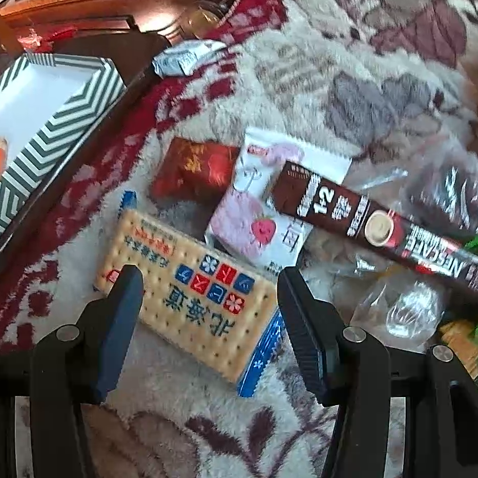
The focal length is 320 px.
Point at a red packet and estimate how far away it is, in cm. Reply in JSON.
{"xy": [195, 167], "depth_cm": 19.2}
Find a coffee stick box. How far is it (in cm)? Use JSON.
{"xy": [382, 233], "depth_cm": 13.7}
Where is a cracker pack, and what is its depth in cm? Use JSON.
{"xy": [187, 290], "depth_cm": 15.9}
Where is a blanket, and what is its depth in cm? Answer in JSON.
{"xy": [392, 34], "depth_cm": 27.8}
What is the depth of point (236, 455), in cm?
13.3
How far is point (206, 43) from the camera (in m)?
0.300
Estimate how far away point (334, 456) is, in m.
0.042
